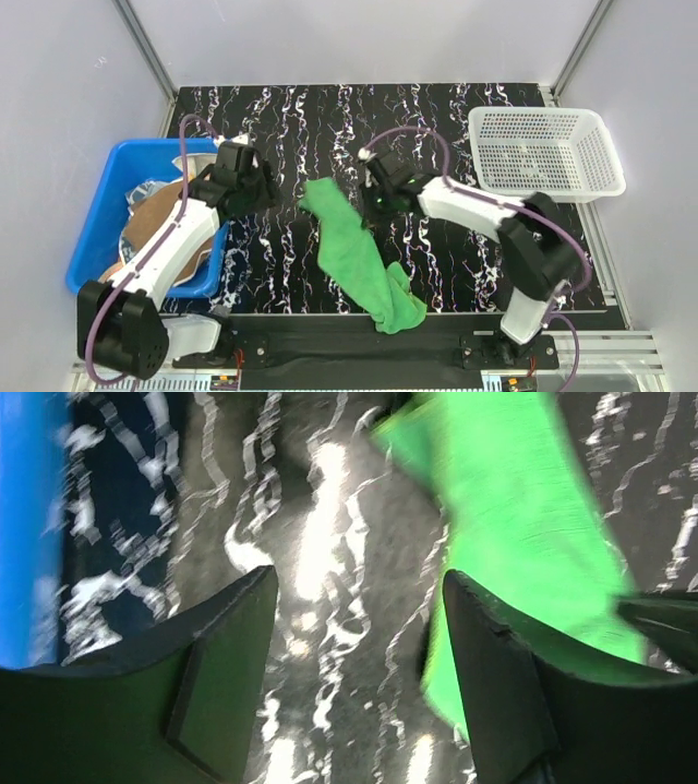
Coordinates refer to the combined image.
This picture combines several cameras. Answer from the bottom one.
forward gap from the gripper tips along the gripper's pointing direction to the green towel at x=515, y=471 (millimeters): 124
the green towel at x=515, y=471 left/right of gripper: right
